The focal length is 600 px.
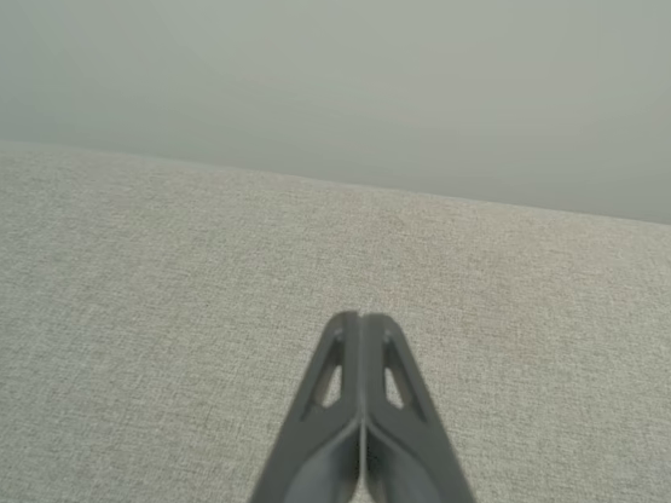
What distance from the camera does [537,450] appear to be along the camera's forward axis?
257 mm

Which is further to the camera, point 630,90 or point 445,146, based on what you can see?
point 445,146

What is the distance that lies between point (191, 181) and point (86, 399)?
0.711 ft

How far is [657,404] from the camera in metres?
0.284

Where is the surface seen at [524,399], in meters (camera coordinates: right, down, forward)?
(0.090, 0.071, 0.280)

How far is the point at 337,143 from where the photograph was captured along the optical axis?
675 millimetres

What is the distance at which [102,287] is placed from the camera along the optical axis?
325 millimetres

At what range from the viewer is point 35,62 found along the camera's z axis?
0.700 meters

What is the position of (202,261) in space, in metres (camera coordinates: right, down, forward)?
(-0.078, 0.006, 0.350)

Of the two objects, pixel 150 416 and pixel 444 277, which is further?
pixel 444 277

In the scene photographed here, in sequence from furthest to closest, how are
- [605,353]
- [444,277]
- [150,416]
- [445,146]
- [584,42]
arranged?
1. [445,146]
2. [584,42]
3. [444,277]
4. [605,353]
5. [150,416]

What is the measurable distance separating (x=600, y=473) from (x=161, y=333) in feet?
0.706

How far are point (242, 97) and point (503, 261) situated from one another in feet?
1.319

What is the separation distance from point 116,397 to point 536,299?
0.771 ft

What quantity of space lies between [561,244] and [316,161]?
356mm

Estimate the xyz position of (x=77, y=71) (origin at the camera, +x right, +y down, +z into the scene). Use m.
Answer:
(-0.301, -0.209, 0.697)

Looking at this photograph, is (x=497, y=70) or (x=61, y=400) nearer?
(x=61, y=400)

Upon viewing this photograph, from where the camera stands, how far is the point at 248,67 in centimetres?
64.7

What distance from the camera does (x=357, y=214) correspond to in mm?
418

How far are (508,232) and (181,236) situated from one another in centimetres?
22.2

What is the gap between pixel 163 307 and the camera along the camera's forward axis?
31.4 cm

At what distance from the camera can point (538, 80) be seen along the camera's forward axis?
59.0 cm

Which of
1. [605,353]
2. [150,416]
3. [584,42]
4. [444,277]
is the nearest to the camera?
[150,416]
